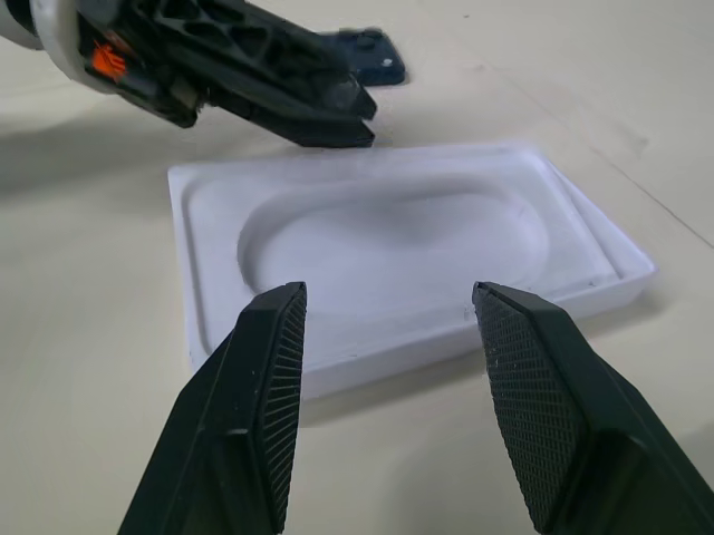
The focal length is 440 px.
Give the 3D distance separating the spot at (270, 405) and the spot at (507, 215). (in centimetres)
18.6 cm

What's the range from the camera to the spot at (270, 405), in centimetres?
6.3 cm

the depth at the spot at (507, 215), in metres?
0.219 m

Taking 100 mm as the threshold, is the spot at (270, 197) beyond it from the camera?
yes

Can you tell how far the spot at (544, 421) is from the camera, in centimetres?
6.7 cm

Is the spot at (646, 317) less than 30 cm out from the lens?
yes

